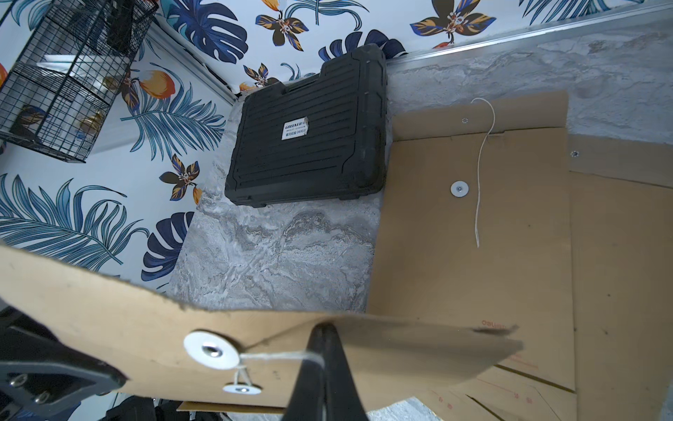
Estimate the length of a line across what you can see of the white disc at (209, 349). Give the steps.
Actual span: about 2.9 cm
Edges: (184, 338), (239, 362)
Span in pixels = sqrt((239 - 184)^2 + (362 - 338)^2) = 60 px
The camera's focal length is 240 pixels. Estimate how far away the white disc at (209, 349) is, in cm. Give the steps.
Depth = focal length * actual span / span in pixels = 240 * 2.9 / 60 = 11.6 cm
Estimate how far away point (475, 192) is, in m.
0.36
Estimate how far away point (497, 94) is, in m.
0.39
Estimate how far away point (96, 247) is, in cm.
58.2
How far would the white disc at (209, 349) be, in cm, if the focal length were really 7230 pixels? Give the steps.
Depth = focal length * actual span / span in pixels = 7230 * 2.9 / 60 = 349.4 cm
